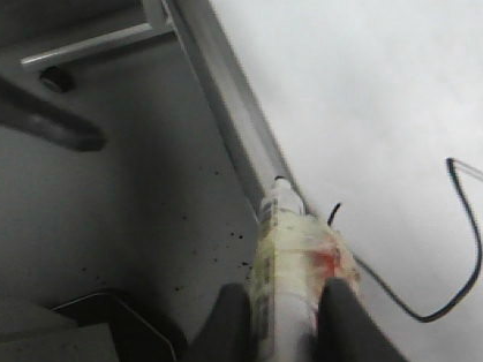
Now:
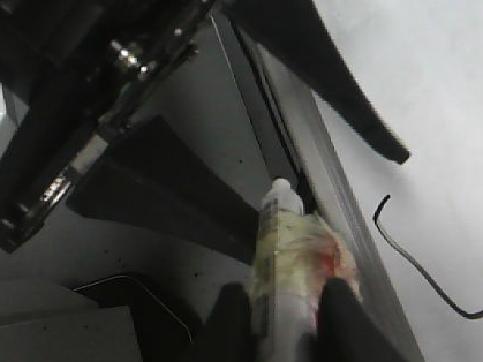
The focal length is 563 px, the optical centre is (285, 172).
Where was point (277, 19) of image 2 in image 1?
moved
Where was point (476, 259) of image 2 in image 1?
[425, 263]
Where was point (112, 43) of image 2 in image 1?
moved
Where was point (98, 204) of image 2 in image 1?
moved
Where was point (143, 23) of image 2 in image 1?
moved
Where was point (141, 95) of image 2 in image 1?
moved
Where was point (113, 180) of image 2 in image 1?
moved
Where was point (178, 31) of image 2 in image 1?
moved
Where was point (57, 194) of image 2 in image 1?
moved
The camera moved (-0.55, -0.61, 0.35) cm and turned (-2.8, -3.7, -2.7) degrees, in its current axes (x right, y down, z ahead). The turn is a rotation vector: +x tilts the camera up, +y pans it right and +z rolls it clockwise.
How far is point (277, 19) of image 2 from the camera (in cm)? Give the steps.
Match in image 1: it moved, so can't triangulate
Estimated depth ≈ 16.4 cm
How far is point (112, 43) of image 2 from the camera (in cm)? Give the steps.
Match in image 1: it moved, so can't triangulate
Estimated depth ≈ 15.5 cm
